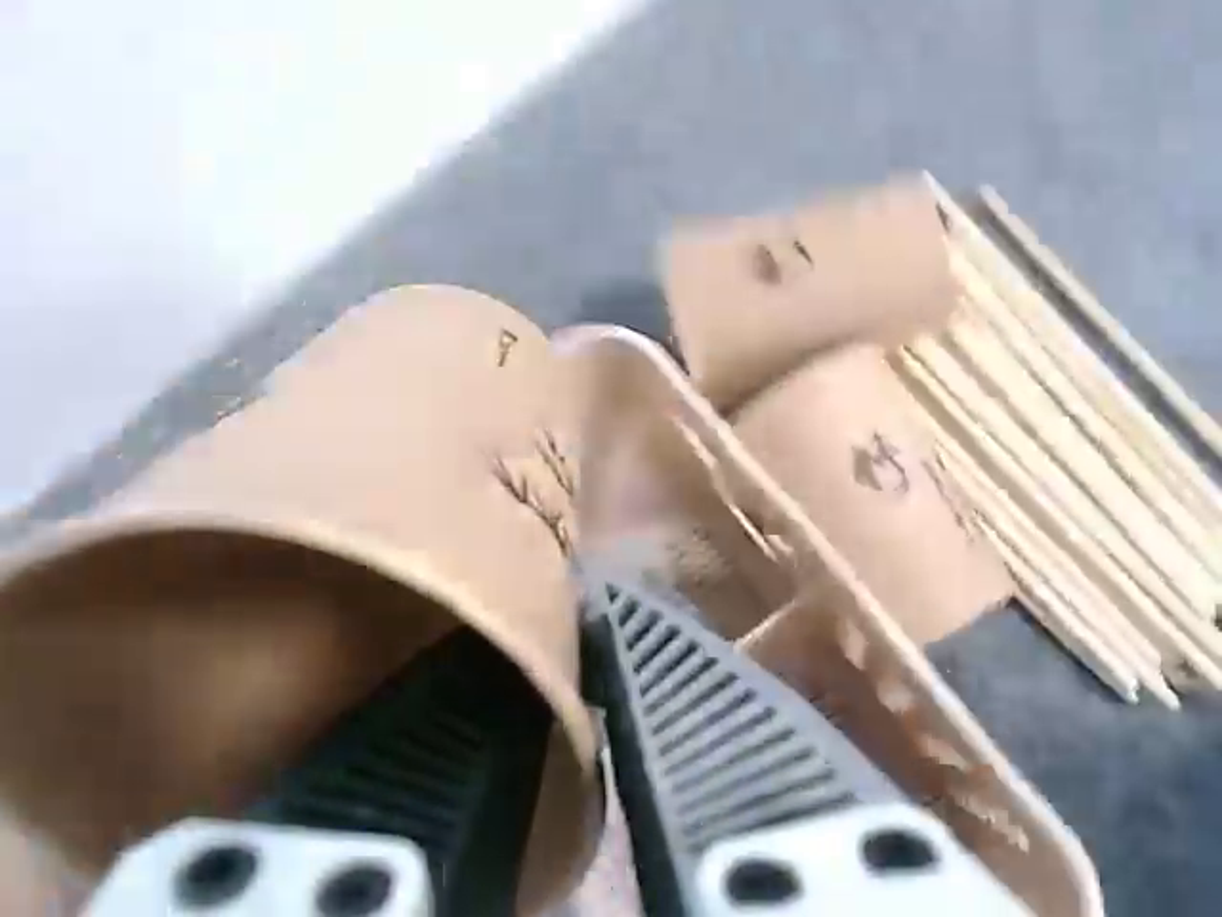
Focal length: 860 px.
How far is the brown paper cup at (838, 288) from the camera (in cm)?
26.0
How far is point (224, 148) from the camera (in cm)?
35.1
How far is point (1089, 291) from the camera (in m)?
0.32
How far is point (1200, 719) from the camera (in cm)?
27.0
